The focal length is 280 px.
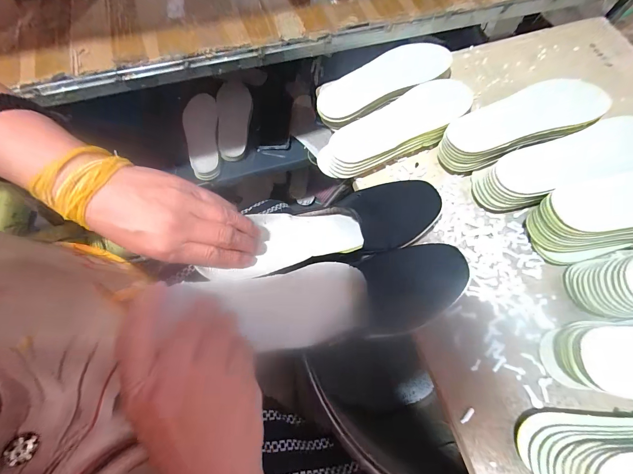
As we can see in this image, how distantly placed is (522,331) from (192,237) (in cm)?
39.1

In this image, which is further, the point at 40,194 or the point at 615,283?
the point at 615,283

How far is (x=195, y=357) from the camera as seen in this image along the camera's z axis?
0.165 meters

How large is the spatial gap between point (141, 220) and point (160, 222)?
0.014 m

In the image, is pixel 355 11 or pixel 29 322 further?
pixel 355 11

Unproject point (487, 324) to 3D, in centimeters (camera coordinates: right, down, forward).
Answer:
(21.5, 11.0, 34.8)

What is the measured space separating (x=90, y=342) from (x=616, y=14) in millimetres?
976

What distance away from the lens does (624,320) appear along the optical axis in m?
0.301

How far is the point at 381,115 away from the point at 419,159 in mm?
92

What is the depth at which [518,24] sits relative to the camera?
507 millimetres

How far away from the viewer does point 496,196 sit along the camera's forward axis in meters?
0.384

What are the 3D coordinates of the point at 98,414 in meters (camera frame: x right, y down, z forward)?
(-0.126, 0.102, 0.161)

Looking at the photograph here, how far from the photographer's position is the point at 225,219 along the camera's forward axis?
23.7 cm

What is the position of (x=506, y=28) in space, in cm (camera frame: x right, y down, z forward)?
(34.6, -38.0, 50.6)

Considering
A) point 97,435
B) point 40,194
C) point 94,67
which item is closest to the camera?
point 97,435

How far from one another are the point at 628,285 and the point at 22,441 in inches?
19.92

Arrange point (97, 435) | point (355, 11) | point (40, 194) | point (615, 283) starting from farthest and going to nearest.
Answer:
1. point (355, 11)
2. point (615, 283)
3. point (40, 194)
4. point (97, 435)

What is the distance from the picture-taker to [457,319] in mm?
353

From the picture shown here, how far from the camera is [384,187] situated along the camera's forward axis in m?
0.382

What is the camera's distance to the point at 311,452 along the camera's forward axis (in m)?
0.401

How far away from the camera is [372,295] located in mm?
343

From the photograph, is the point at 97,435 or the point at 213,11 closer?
the point at 97,435

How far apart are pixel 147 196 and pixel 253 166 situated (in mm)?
510
